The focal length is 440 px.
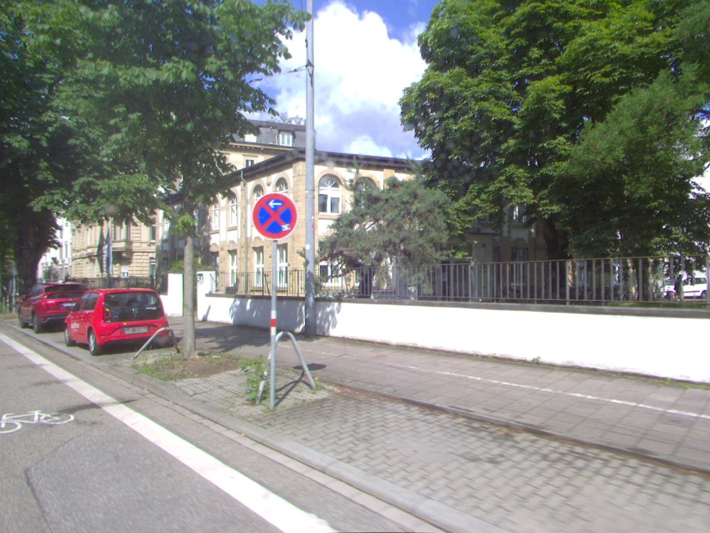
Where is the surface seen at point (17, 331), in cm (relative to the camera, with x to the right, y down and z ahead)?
(-1147, 213, 1548)

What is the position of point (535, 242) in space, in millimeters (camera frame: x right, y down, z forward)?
(11245, -1411, 26503)

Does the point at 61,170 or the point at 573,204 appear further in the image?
the point at 61,170

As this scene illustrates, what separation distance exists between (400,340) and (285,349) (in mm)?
2522

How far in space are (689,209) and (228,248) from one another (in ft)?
79.4

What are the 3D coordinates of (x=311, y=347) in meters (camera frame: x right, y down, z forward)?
(-0.98, 1.75, 9.81)

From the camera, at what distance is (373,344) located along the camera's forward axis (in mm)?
9913

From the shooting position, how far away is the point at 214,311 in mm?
16306

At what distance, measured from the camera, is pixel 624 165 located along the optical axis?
526 inches

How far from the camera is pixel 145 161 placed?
8039 mm

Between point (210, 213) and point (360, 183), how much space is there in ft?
53.6

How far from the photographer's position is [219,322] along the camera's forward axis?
1566 cm

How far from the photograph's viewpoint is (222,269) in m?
29.0

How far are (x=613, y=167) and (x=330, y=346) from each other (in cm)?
1063

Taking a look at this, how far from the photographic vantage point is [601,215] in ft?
47.5

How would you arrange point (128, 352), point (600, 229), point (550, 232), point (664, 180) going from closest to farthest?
point (128, 352)
point (664, 180)
point (600, 229)
point (550, 232)

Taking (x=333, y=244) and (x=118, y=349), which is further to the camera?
(x=333, y=244)

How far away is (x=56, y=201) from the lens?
17.8 m

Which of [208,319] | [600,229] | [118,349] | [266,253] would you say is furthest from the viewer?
[266,253]

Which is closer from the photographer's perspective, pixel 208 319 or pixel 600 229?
pixel 600 229

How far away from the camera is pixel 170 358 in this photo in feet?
26.3

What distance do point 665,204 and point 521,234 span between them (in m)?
14.4

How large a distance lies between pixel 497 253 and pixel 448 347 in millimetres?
18803
